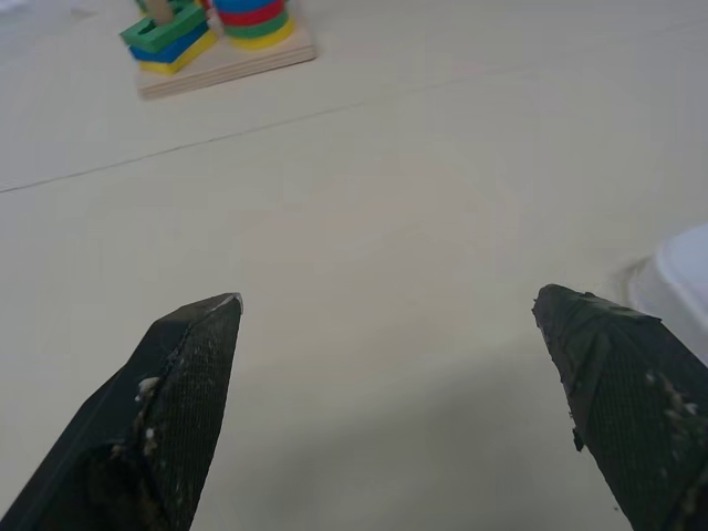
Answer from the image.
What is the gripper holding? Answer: Nothing, it's empty.
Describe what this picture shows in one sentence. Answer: Two dark gripper fingers are over a pale surface, with part of a colourful wooden stacking toy at the top left and part of a white object at the right edge.
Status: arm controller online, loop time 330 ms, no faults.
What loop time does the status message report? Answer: The reported loop time is 330 ms.
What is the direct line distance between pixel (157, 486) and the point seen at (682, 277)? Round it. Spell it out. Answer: Eighteen centimetres
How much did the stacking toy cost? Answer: I can't tell its price from the photo.
